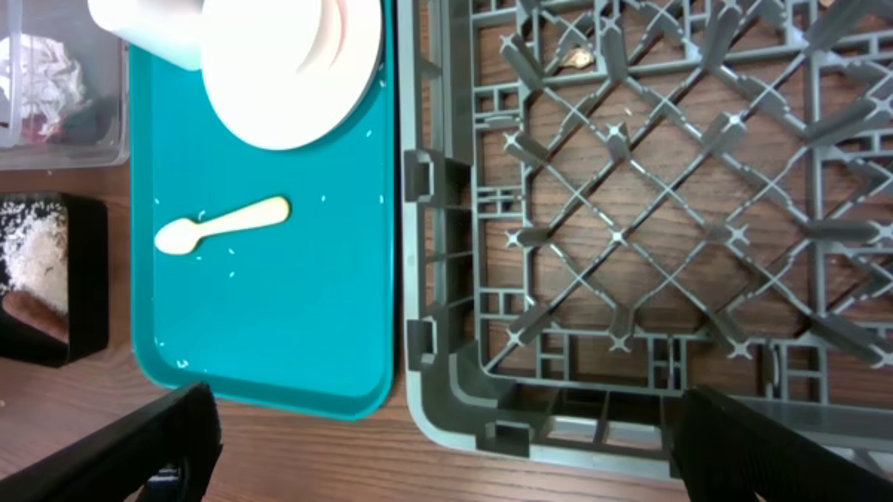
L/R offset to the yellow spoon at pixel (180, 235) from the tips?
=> From here, 25.4 cm left.
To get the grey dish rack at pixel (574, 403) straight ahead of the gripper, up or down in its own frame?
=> You'd move down.
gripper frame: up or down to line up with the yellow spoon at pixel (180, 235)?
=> Shift down.
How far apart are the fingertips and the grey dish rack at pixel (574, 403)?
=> Around 24.9 cm to the grey dish rack.
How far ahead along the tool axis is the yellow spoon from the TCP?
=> 33.9 cm.
